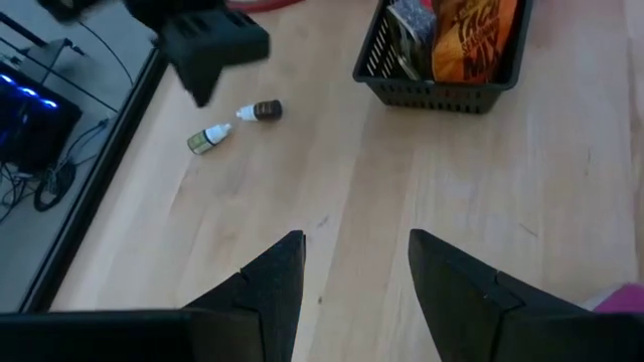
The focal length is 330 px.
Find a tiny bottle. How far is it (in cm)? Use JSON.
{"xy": [208, 137], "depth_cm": 33.7}
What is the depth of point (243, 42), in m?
0.189
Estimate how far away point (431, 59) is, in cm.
21.2
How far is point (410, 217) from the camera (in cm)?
24.6
